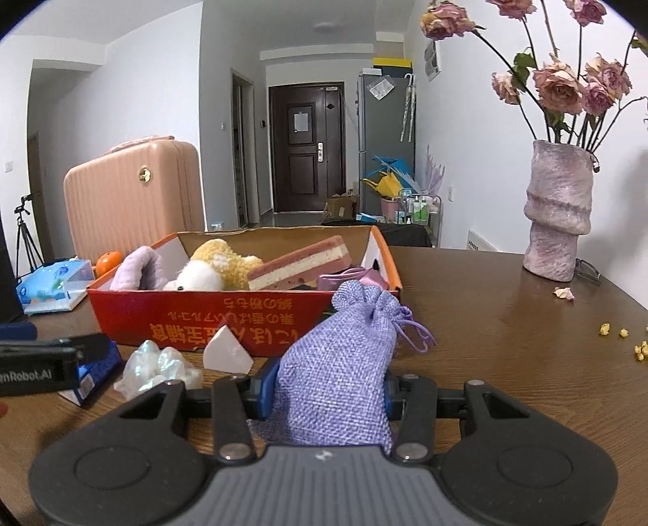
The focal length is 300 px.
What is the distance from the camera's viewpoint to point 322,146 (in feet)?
13.97

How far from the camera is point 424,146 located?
2221 mm

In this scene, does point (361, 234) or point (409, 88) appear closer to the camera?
point (361, 234)

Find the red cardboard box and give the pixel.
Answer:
(203, 320)

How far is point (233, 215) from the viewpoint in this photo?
3.33 m

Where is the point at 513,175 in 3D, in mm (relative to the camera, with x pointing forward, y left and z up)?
(883, -685, 424)

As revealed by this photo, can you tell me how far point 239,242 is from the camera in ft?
1.50

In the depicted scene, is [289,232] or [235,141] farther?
[235,141]

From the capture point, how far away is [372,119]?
100.12 inches

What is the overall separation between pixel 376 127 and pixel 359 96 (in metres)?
0.37

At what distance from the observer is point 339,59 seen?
3.50 meters

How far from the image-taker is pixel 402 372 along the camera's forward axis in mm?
250

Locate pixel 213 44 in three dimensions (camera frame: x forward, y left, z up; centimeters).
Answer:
(211.4, 112.8, 250.6)

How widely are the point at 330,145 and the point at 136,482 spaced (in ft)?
15.68

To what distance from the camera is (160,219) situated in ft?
1.52

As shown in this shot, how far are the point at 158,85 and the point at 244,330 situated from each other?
312.2cm

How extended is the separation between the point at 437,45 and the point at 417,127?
103.6cm

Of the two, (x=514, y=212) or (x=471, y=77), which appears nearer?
(x=514, y=212)

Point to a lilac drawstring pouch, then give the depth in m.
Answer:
(340, 364), 0.113 m
